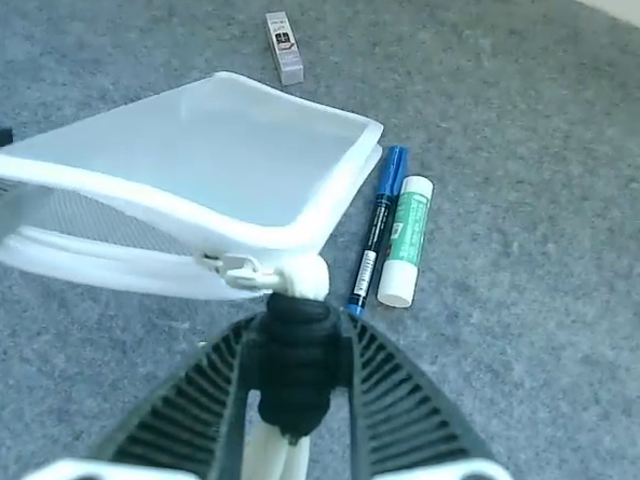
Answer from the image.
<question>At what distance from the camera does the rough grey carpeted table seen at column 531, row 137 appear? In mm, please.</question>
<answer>340</answer>
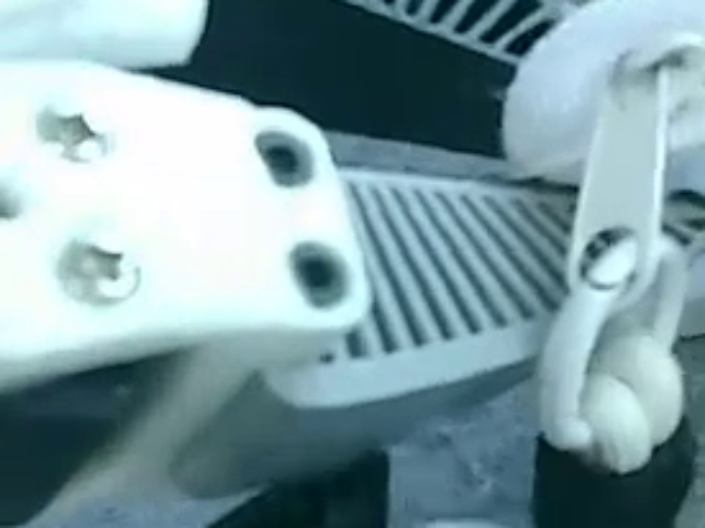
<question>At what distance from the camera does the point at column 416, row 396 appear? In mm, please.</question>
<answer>117</answer>
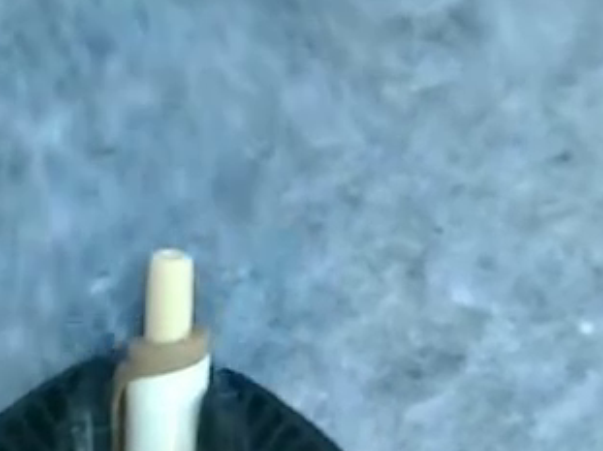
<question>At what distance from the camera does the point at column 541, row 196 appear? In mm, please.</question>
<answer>125</answer>
